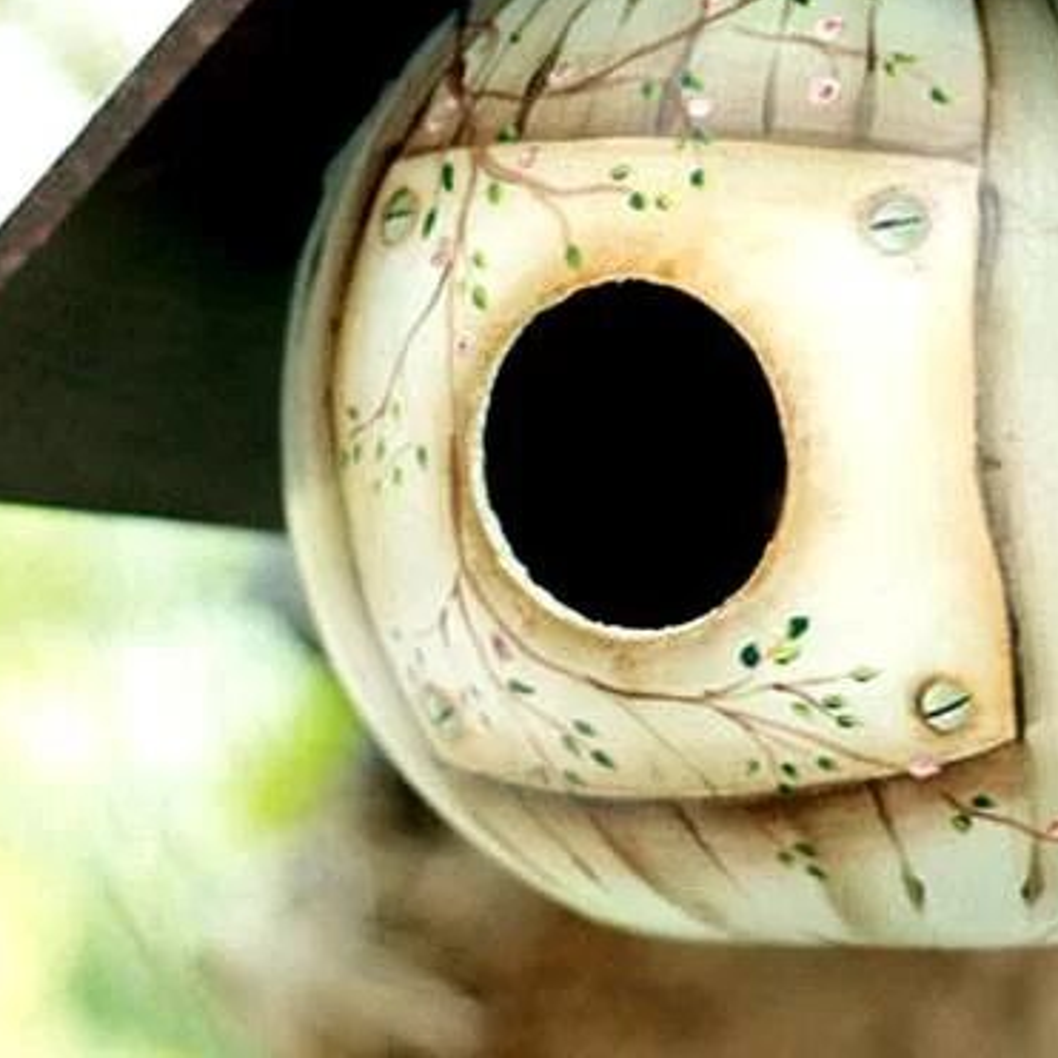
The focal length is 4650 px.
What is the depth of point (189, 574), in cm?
82.6
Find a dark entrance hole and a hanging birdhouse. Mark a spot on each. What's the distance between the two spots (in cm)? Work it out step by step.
Dark entrance hole: at (634, 454), depth: about 57.4 cm
Hanging birdhouse: at (851, 414), depth: about 48.9 cm
Gap across the image: about 2.8 cm
Depth gap = 57.4 - 48.9 = 8.5 cm
Total distance = sqrt(gap across the image^2 + depth gap^2) = sqrt(2.8^2 + 8.5^2) = 8.9 cm
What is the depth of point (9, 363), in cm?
54.0
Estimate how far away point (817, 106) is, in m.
0.496
